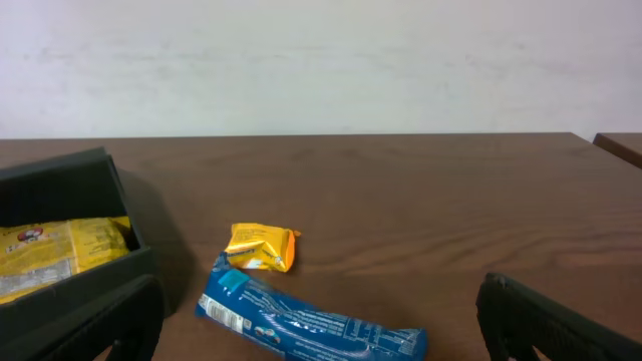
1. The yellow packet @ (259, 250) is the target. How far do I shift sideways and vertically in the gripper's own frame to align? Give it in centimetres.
5.7 cm to the left; 12.0 cm down
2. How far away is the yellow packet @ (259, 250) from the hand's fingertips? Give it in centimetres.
22.5 cm
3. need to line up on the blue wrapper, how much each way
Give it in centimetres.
0.9 cm to the left; 12.0 cm down
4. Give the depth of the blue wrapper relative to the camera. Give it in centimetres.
22.5 cm
